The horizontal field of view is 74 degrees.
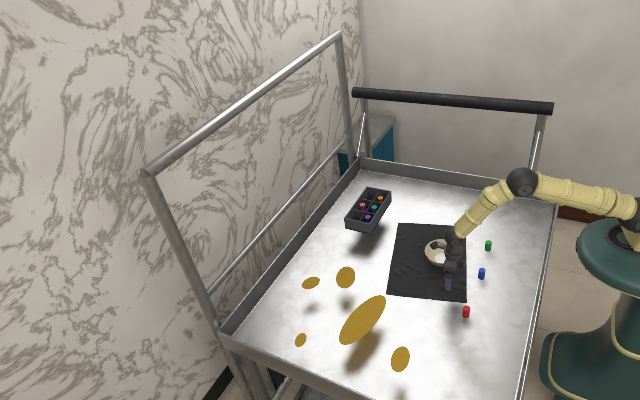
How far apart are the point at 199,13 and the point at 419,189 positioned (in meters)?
1.35

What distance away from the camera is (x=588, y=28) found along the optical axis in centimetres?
231.7

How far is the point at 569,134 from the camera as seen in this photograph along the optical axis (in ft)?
8.83

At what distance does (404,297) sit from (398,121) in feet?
5.95

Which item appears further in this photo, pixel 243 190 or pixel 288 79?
pixel 288 79

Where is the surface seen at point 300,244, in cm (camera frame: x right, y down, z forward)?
(-9.4, 21.4, 205.7)

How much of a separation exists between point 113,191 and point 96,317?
0.47m

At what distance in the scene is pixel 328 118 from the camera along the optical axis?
2.81 metres

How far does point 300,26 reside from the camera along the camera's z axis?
2329mm

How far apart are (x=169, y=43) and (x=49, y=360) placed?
118.8cm

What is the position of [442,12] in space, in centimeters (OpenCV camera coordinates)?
(75.2, -115.1, 262.8)

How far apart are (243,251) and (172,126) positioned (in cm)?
57.0

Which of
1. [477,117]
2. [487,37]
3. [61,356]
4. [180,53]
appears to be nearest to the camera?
[61,356]

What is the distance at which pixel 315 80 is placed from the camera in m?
2.57

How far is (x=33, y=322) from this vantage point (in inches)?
53.61

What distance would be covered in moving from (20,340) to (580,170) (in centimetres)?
307.3

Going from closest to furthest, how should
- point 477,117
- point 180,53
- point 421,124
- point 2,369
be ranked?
point 2,369 < point 180,53 < point 477,117 < point 421,124

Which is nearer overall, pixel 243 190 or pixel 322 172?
pixel 243 190

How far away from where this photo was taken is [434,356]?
151.1 centimetres

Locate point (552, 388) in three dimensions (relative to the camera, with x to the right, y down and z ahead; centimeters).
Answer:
(101.3, 82.1, 186.6)

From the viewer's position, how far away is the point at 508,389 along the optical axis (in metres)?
1.38

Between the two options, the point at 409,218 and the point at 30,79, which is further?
the point at 409,218

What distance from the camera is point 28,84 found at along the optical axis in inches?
47.94
